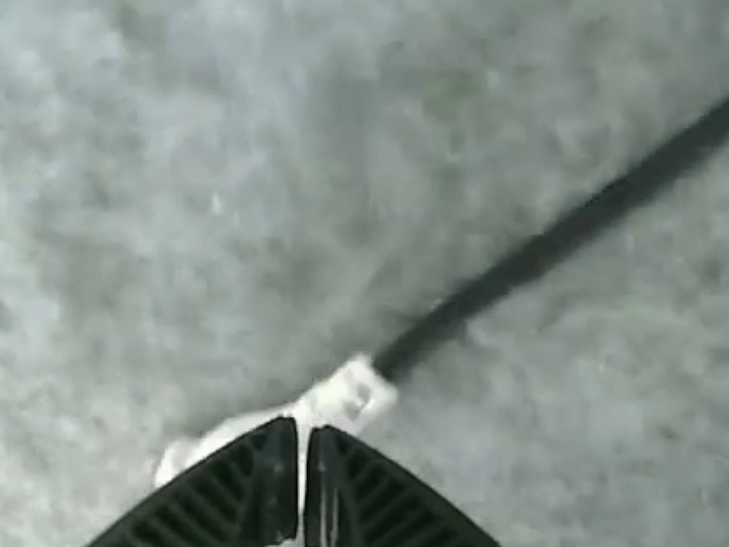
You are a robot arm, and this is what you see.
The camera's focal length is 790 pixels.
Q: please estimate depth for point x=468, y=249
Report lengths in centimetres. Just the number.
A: 12.5
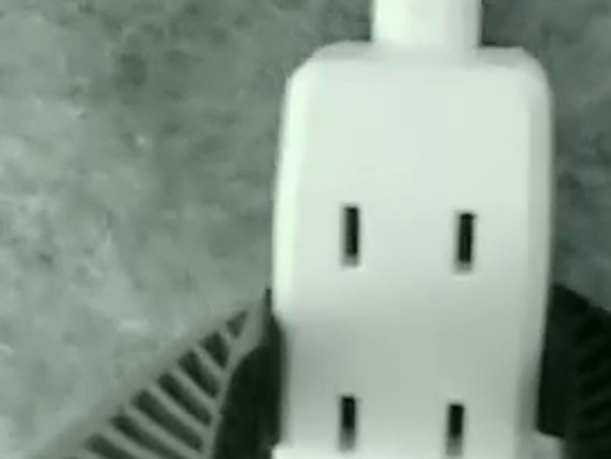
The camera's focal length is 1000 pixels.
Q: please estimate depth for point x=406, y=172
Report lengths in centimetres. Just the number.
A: 10.8
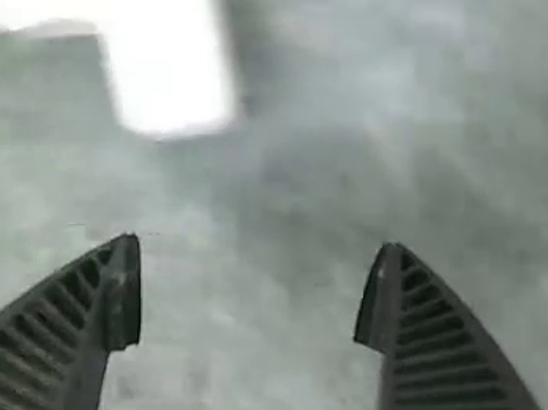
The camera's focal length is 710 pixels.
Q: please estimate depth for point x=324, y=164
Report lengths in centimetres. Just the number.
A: 17.0
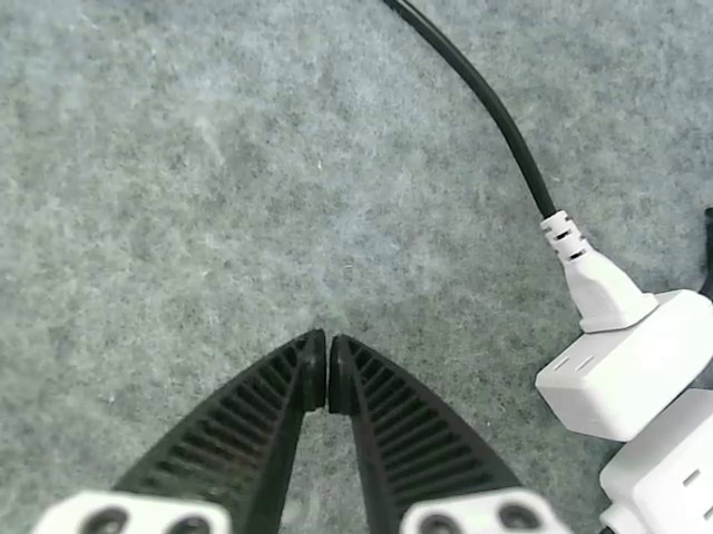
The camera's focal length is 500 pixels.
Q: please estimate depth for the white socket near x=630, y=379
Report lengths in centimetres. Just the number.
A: 14.0
